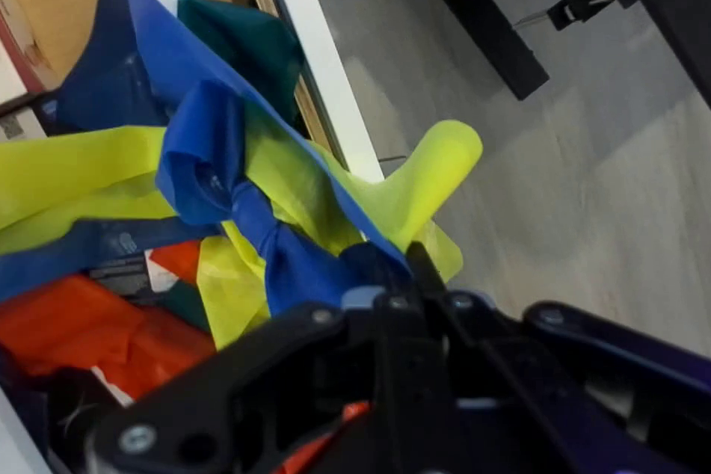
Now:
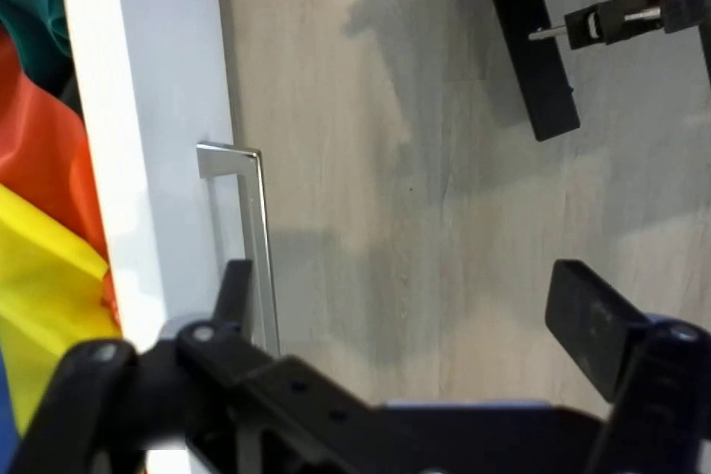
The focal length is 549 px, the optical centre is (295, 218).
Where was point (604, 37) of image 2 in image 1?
[579, 18]
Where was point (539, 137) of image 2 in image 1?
[520, 97]
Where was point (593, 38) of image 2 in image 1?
[571, 20]
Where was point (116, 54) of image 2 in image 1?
[355, 120]
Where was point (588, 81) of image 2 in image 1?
[541, 39]
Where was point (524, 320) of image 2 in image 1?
[559, 252]
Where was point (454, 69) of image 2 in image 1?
[431, 68]
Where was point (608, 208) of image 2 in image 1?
[593, 136]
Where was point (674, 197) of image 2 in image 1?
[642, 108]
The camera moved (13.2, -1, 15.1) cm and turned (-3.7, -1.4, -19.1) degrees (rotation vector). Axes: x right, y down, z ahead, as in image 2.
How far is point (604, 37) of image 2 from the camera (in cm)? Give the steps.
In image 1: (579, 18)
Lens distortion: small
Corrected for the turn = (579, 18) rotated by (3.7, 1.4, 19.1) degrees = (660, 85)
Shift in x = 660 − 604 = 56 px
Pixels from centre = 660 − 295 = 365 px
Depth = (focal length × move right − pixels from centre × move ahead) / shift = (549 × 13.2 − 365 × 15.1) / 56 = (7246.8 − 5511.5) / 56 = 1735.3 / 56 = 31.0 cm
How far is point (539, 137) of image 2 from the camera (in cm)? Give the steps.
In image 1: (520, 97)
Lens distortion: small
Corrected for the turn = (520, 97) rotated by (3.7, 1.4, 19.1) degrees = (572, 143)
Shift in x = 572 − 539 = 33 px
Pixels from centre = 572 − 295 = 277 px
Depth = (focal length × move right − pixels from centre × move ahead) / shift = (549 × 13.2 − 277 × 15.1) / 33 = (7246.8 − 4182.7) / 33 = 3064.1 / 33 = 92.9 cm
